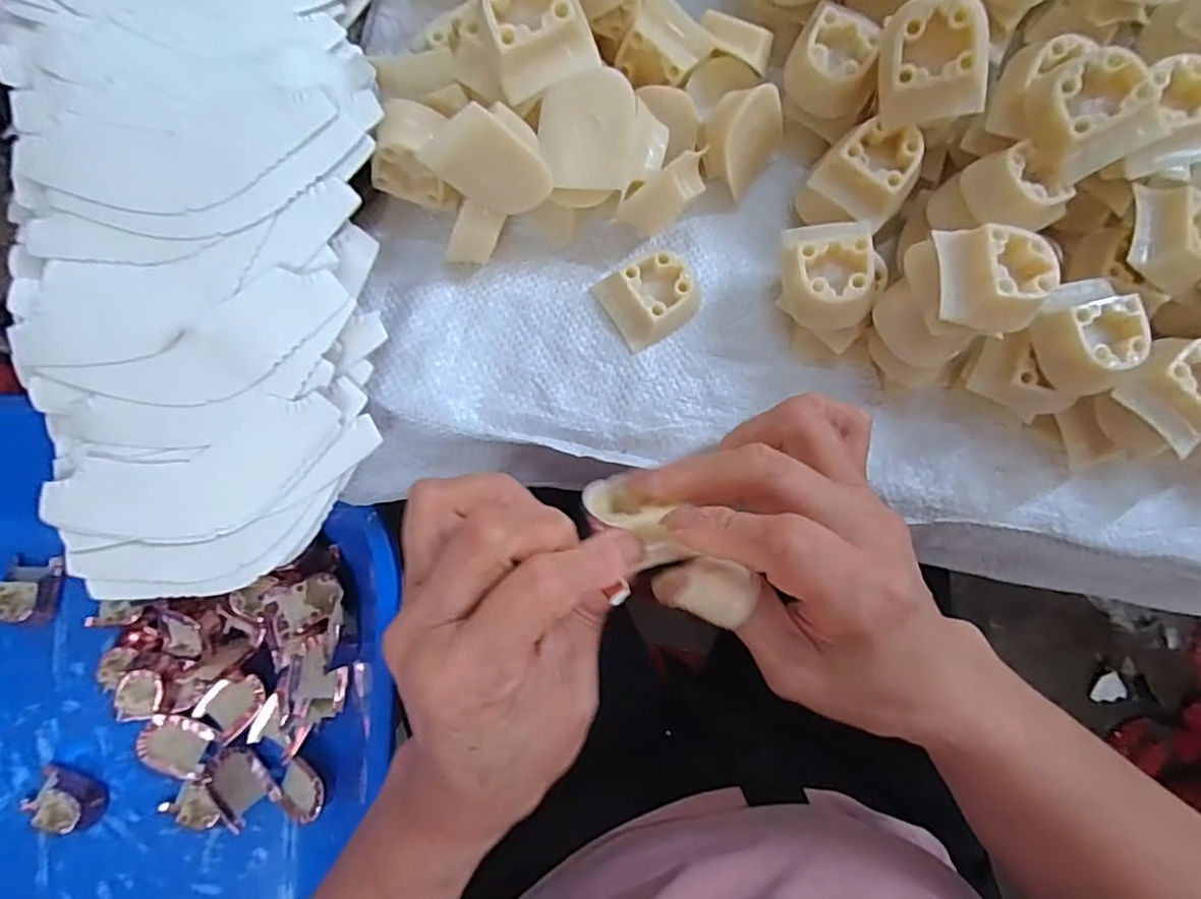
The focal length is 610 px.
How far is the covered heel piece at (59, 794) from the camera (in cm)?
46.9
